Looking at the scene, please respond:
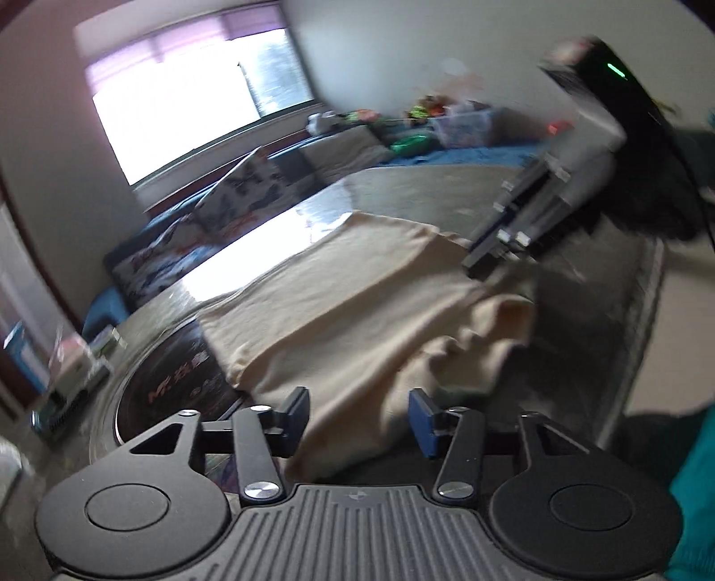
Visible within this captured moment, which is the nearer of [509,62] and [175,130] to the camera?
[509,62]

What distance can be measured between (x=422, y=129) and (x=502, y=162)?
87.7 centimetres

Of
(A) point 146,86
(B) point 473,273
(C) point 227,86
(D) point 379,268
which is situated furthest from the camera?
(C) point 227,86

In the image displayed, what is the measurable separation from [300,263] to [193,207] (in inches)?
71.19

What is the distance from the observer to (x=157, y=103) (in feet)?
6.657

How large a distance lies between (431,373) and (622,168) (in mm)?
174

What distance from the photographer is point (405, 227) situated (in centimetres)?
40.5

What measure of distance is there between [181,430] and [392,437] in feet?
0.411

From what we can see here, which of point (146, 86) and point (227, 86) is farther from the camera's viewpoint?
point (227, 86)

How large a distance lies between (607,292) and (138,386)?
50.4 centimetres

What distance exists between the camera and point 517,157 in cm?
149.5

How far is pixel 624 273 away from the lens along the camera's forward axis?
0.223m

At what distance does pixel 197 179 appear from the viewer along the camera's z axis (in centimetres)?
215.0

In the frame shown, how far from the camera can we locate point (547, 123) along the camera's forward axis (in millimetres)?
1590

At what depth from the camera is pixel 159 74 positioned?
1.910 m

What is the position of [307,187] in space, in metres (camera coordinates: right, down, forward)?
(-0.371, -0.903, 2.219)

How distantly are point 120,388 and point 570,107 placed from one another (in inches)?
91.67

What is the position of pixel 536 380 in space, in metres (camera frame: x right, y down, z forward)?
(0.112, 0.041, 0.185)

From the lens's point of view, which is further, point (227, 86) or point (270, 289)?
point (227, 86)

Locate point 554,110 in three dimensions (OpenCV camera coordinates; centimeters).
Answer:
(120.0, -126.4, 149.4)

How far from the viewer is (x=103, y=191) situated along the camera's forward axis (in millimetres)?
1514

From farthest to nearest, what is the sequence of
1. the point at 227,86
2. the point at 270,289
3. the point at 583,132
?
the point at 227,86, the point at 270,289, the point at 583,132

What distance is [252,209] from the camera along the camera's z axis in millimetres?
1928
